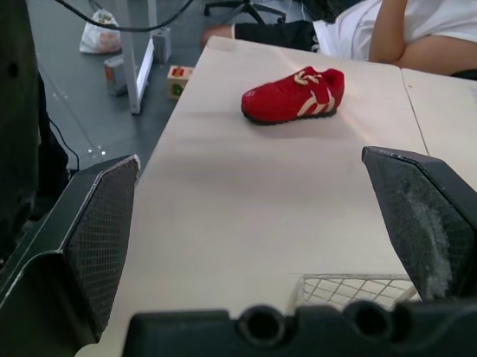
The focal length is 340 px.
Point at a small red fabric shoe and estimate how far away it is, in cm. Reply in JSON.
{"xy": [310, 93], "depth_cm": 47.9}
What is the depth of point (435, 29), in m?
0.837
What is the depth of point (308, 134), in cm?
48.5
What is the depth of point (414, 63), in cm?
85.6
